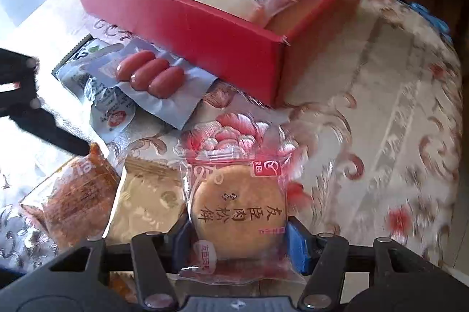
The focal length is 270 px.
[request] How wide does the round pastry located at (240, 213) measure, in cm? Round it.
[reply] It measures about 5 cm.
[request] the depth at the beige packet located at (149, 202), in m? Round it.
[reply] About 0.14 m.
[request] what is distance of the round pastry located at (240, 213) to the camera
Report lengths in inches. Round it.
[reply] That's 5 in.
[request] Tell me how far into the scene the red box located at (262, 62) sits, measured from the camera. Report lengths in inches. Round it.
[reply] I'd estimate 6 in.
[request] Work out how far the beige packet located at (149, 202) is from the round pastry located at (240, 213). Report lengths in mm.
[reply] Close to 52 mm.
